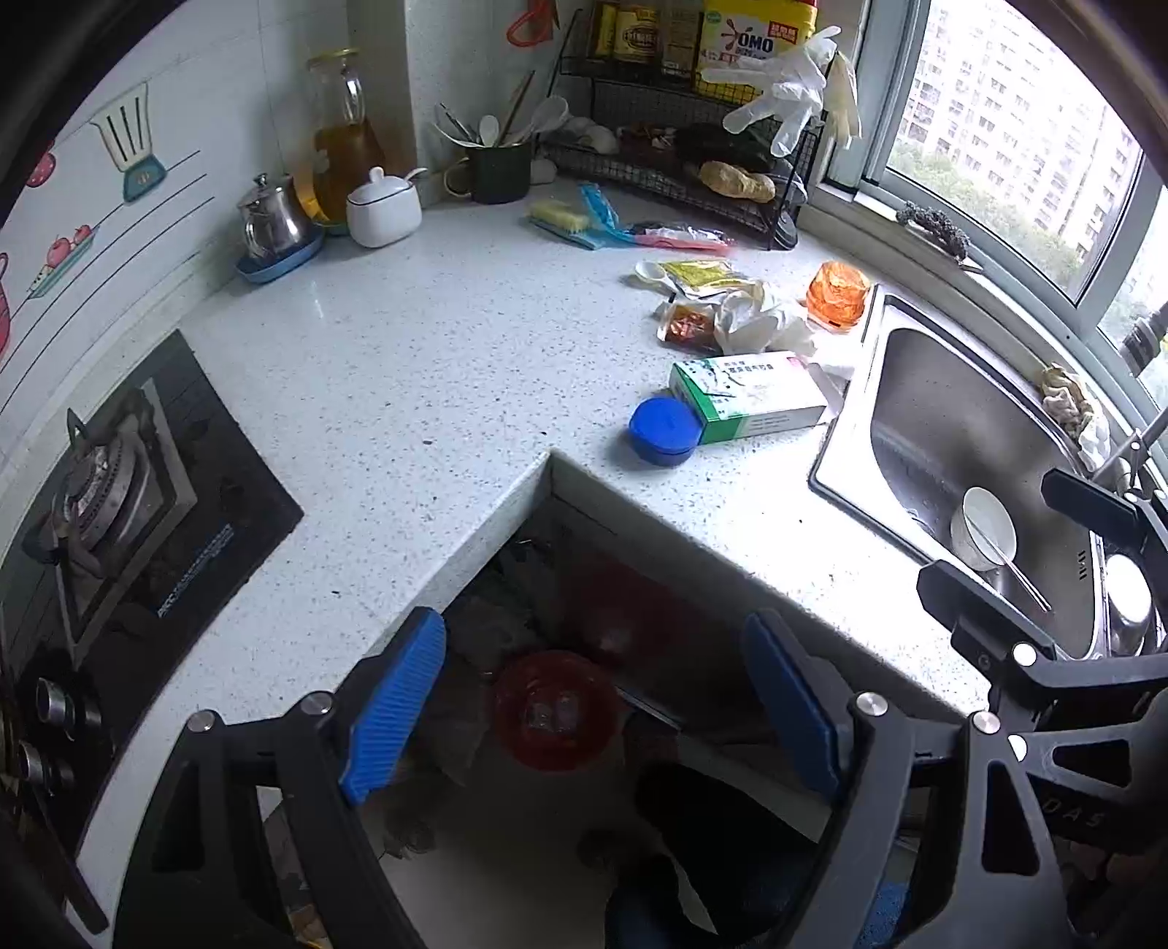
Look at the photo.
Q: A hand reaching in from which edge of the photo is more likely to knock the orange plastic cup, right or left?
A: right
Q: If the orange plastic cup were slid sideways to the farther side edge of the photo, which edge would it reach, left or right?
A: left
